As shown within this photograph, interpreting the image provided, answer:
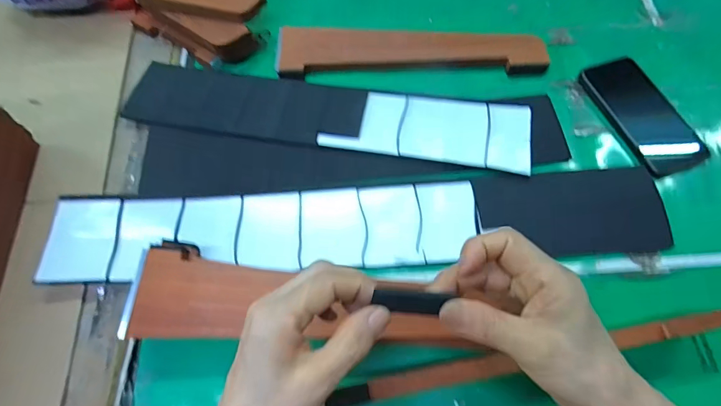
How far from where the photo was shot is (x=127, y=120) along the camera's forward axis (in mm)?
495

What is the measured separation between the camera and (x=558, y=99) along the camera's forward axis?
486 millimetres

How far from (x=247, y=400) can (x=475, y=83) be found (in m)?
0.451

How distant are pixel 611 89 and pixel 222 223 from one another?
1.624 feet

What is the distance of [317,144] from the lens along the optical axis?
1.526 ft

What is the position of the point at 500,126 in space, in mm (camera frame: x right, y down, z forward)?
(167, -91, 463)

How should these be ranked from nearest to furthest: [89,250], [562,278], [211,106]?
[562,278] → [89,250] → [211,106]

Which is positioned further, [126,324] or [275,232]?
[275,232]

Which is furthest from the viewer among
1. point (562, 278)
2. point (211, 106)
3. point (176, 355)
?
point (211, 106)

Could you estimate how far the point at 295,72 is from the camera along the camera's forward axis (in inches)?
20.26

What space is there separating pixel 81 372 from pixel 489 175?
459 millimetres

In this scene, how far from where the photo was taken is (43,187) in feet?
1.520

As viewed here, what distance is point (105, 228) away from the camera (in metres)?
0.449

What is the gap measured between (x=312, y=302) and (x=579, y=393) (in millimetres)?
144

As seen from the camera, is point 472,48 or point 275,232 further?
point 472,48

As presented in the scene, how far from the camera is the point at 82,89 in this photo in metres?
0.543

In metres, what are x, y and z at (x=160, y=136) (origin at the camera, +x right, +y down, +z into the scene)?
(-0.239, -0.079, 0.466)

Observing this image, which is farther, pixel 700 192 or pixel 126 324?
pixel 700 192

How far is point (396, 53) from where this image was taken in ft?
1.748

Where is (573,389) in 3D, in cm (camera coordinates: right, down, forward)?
(10.9, 9.5, 19.9)

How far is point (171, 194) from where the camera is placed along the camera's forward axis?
0.437 m

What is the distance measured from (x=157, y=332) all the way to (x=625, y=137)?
0.536 metres

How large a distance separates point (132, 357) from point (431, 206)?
332 mm
